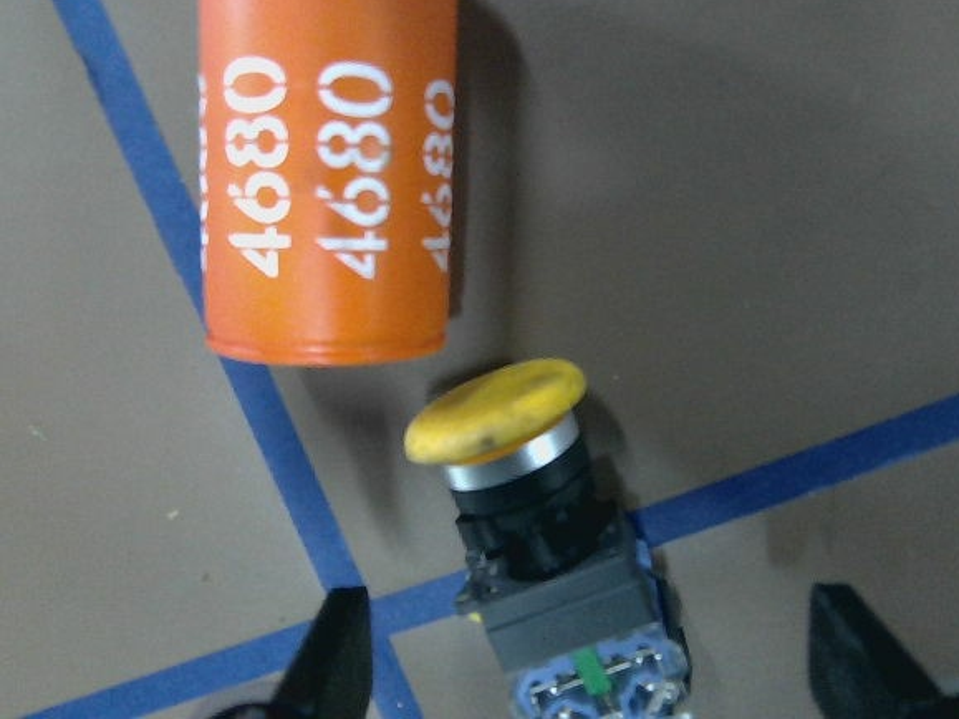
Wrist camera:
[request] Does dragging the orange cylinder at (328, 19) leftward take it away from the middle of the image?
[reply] yes
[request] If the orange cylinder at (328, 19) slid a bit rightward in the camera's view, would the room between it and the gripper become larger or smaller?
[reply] smaller
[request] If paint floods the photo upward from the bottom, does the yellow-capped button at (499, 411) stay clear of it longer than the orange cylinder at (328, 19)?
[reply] no
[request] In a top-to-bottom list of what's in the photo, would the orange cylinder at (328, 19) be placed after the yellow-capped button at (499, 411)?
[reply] no
